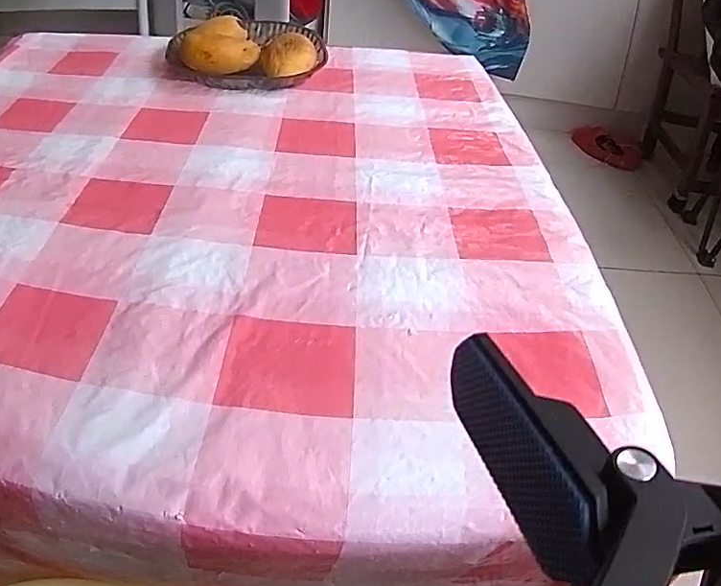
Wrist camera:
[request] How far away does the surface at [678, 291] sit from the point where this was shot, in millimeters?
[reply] 1051
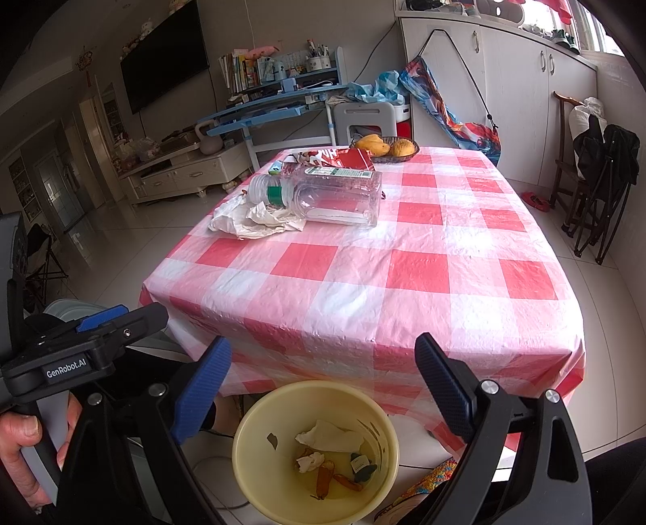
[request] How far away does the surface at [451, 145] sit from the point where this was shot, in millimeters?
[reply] 1046
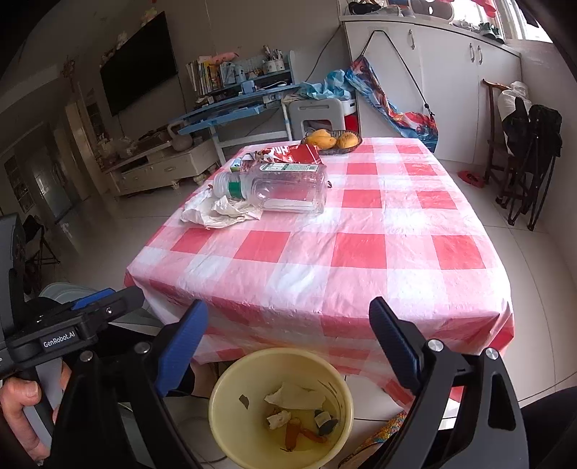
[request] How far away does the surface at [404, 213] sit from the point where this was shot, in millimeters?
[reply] 258
